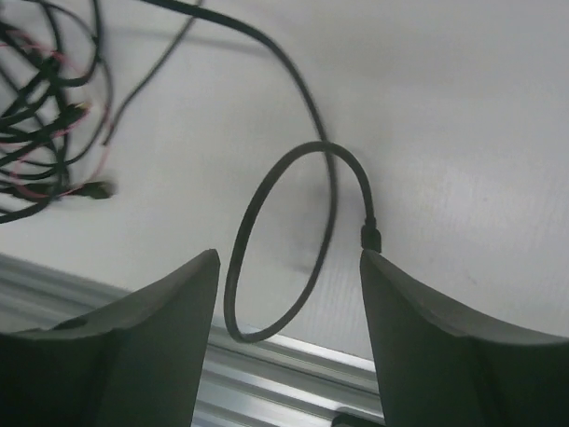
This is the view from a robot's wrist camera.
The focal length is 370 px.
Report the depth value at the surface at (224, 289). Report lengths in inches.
I'd say 11.7 in.
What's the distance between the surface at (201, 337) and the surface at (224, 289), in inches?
Roughly 7.0 in in a straight line.
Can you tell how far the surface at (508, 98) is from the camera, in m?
Looks like 0.243 m.
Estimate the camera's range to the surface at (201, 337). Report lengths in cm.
That's 12.1 cm.
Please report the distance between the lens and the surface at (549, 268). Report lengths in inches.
Looks like 9.9 in.
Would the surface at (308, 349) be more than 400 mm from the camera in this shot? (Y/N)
N
